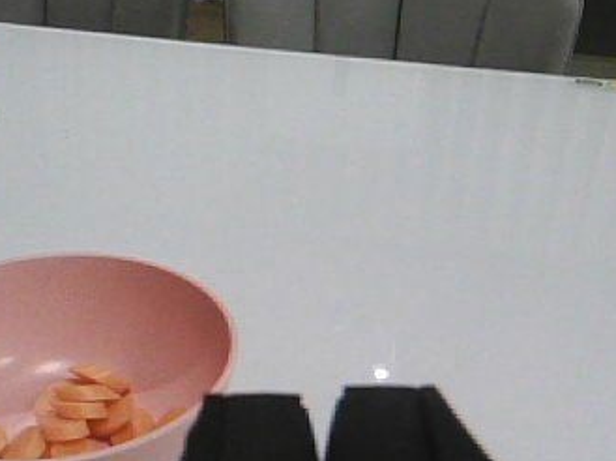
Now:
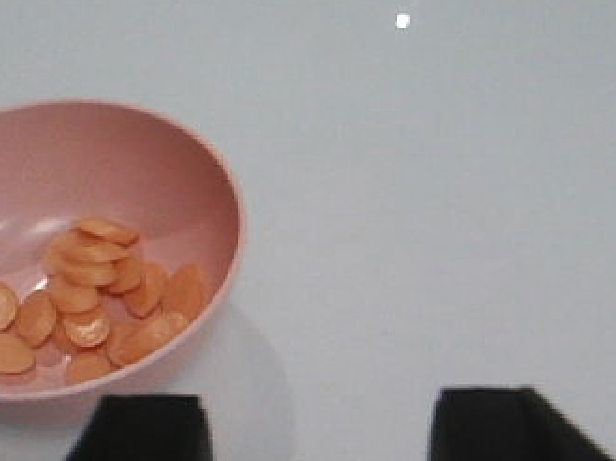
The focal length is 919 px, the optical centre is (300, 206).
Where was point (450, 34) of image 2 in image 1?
[425, 258]
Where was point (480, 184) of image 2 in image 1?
[456, 370]
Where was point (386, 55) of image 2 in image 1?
[367, 270]
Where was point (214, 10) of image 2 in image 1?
[211, 231]
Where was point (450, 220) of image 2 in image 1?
hidden
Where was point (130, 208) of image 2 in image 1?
[124, 363]
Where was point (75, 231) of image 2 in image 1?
[70, 377]
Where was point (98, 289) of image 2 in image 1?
[88, 423]
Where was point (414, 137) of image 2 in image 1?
[394, 332]
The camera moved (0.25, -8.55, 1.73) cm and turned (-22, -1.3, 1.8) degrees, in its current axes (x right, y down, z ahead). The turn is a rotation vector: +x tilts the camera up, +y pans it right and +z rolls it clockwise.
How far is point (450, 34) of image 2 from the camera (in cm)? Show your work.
In image 1: (425, 258)
Lens distortion: small
Corrected for the turn = (425, 258) rotated by (22, 1.3, -1.8) degrees = (450, -111)
Parallax in y = -111 − 34 = -145 px
Pixels from centre = -111 − 206 = -317 px
Depth = (focal length × move down − pixels from centre × move ahead) / parallax = (919 × (-8.55) − (-317) × 1.73) / (-145) = (-7857.45 − (-548.41)) / (-145) = -7309.04 / (-145) = 50.4 cm
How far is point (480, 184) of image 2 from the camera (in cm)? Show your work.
In image 1: (456, 370)
Lens distortion: small
Corrected for the turn = (456, 370) rotated by (22, 1.3, -1.8) degrees = (478, 7)
Parallax in y = 7 − 184 = -177 px
Pixels from centre = 7 − 206 = -199 px
Depth = (focal length × move down − pixels from centre × move ahead) / parallax = (919 × (-8.55) − (-199) × 1.73) / (-177) = (-7857.45 − (-344.27)) / (-177) = -7513.18 / (-177) = 42.4 cm
